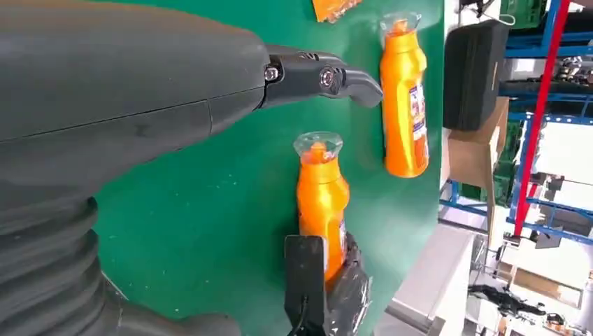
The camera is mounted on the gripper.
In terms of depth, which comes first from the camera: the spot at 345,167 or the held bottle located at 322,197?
Should be the held bottle located at 322,197.

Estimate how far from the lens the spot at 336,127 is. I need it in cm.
The depth is 42.6 cm.

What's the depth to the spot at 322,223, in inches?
It's roughly 13.9 in from the lens.

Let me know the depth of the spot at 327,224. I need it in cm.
35.6 cm from the camera.

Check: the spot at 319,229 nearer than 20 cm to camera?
no

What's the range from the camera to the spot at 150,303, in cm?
That's 26.6 cm.

